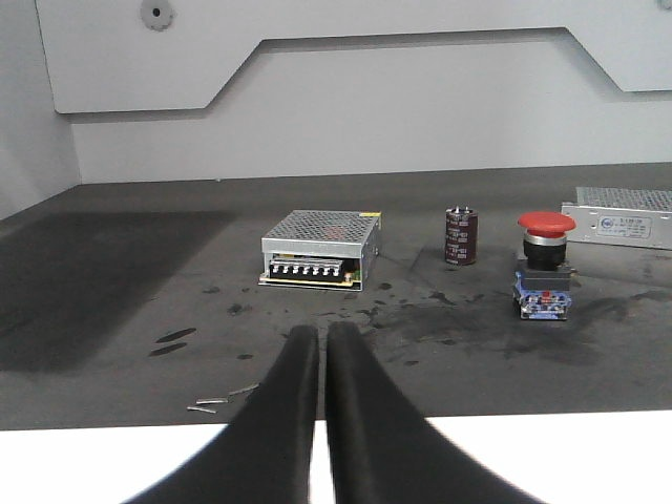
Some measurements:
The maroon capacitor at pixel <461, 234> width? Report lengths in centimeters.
2.9 cm
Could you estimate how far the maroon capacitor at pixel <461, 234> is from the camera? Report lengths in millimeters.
502 mm
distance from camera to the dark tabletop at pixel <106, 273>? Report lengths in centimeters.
52.8 cm
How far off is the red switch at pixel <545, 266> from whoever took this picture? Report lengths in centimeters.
38.7 cm
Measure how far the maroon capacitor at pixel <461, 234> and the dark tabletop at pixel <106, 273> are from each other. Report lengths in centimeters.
35.4 cm
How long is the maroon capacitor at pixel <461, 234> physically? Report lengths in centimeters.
5.6 cm
